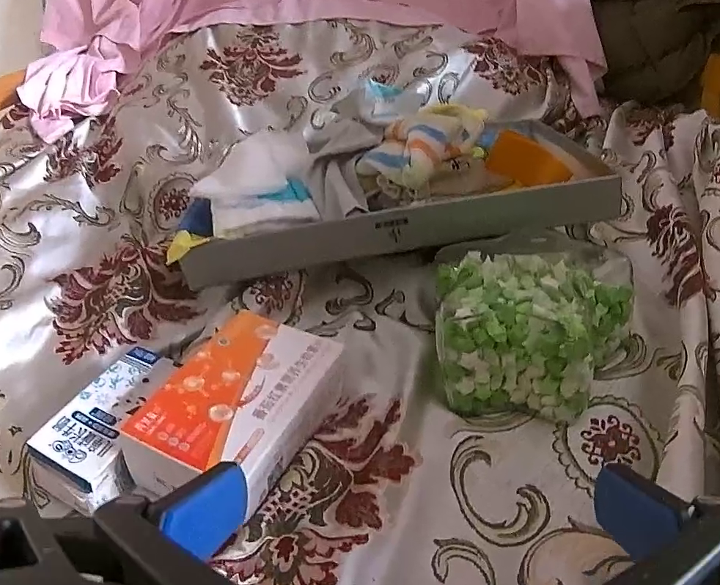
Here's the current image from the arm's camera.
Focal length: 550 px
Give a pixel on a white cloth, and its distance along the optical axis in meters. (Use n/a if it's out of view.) 261,194, 0.450 meters
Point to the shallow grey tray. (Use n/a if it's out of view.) 415,227
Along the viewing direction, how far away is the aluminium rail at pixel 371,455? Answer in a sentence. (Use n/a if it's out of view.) n/a
